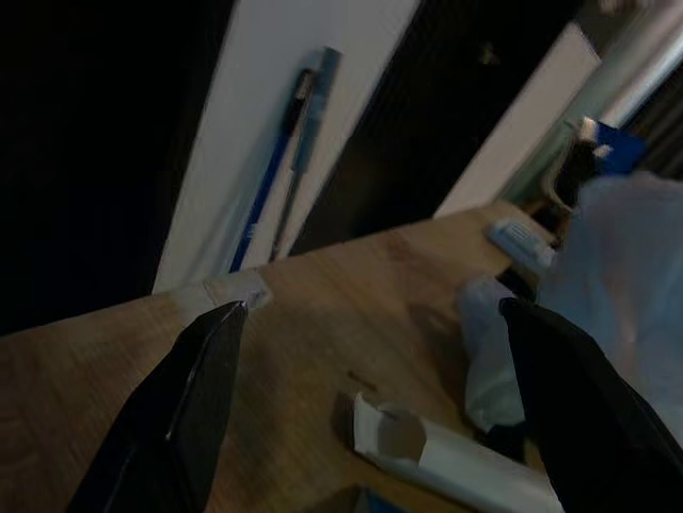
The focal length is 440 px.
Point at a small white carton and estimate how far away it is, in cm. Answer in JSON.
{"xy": [449, 454], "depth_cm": 19.1}
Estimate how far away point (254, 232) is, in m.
0.844
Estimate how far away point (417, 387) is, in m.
0.248
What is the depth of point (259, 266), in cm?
26.6
